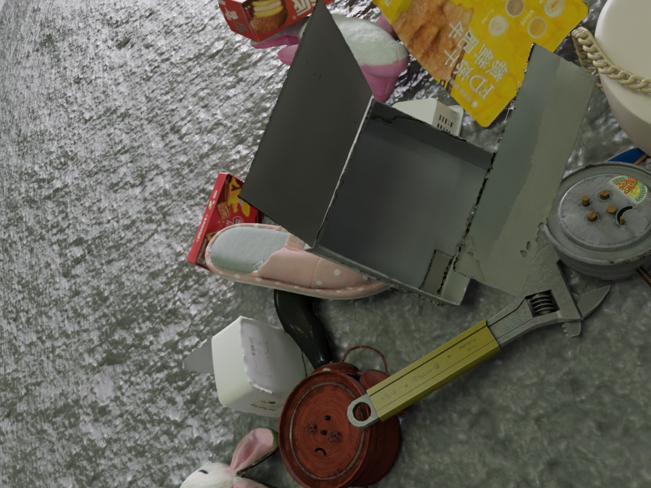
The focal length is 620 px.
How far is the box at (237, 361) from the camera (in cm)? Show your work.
Edges: (204, 342), (280, 415)
True span parallel to the image plane ≈ 12.8 cm
Span in the image = sqrt((280 - 204)^2 + (415 - 342)^2) = 105 px
Depth = focal length * true span / span in the image = 620 * 12.8 / 105 = 75.6 cm
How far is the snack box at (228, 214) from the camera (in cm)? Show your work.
Edges: (238, 178), (204, 269)
True span parallel to the image plane ≈ 13.6 cm
Span in the image = sqrt((238 - 204)^2 + (269 - 178)^2) = 97 px
Depth = focal length * true span / span in the image = 620 * 13.6 / 97 = 86.9 cm
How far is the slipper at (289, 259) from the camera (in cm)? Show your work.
Edges: (205, 250), (388, 287)
True span parallel to the image plane ≈ 22.3 cm
Span in the image = sqrt((388 - 205)^2 + (287 - 250)^2) = 187 px
Depth = focal length * true span / span in the image = 620 * 22.3 / 187 = 73.9 cm
